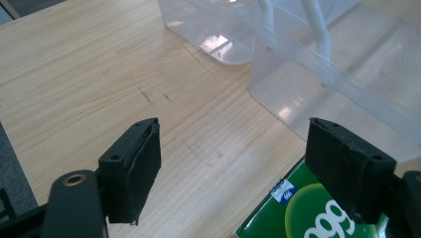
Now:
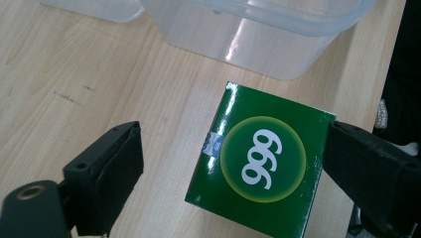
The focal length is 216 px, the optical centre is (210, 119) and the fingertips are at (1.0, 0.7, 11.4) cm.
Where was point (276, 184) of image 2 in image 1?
out of view
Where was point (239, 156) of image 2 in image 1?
[307, 215]
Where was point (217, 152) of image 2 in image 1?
[286, 201]
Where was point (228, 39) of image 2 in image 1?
[308, 112]
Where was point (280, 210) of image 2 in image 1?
out of view
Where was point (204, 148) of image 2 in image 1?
[273, 191]
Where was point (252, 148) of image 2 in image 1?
[322, 214]
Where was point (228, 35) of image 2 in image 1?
[310, 108]
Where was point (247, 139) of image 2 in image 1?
[320, 203]
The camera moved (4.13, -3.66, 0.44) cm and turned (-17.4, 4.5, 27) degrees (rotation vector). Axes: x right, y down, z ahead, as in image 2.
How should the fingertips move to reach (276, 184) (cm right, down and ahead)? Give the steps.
In image 1: out of view, so can't triangulate
Estimated depth ≈ 13.5 cm
Right of the camera = (x - centre x) * depth / focal length = (276 - 210) * 13.5 / 216 = 4.1 cm
Down from the camera = (y - centre y) * depth / focal length = (184 - 119) * 13.5 / 216 = 4.1 cm
From the fingertips = (right, down, depth) - fingertips = (4.1, 4.1, 13.5) - (1.0, 0.7, 11.4) = (3.1, 3.4, 2.1) cm
Would closing now pinch that exact spot? no
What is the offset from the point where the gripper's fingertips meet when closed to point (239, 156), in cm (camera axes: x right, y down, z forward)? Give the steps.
In image 1: (307, 215)
Lens distortion: small
With the camera's turn undone = (307, 215) rotated by (17.4, -4.5, -27) degrees = (299, 99)
Disparity in x = 299 - 239 = 60 px
Pixels from centre = 299 - 210 = 89 px
Depth = (focal length * move right - pixels from centre * move ahead) / disparity = (216 * 4.13 - 89 * 0.44) / 60 = (892.08 - 39.16) / 60 = 852.92 / 60 = 14.2 cm
Right of the camera = (x - centre x) * depth / focal length = (239 - 210) * 14.2 / 216 = 1.9 cm
Down from the camera = (y - centre y) * depth / focal length = (156 - 119) * 14.2 / 216 = 2.4 cm
From the fingertips = (right, down, depth) - fingertips = (1.9, 2.4, 14.2) - (1.0, 0.7, 11.4) = (0.9, 1.7, 2.8) cm
Would closing now pinch that exact spot? no
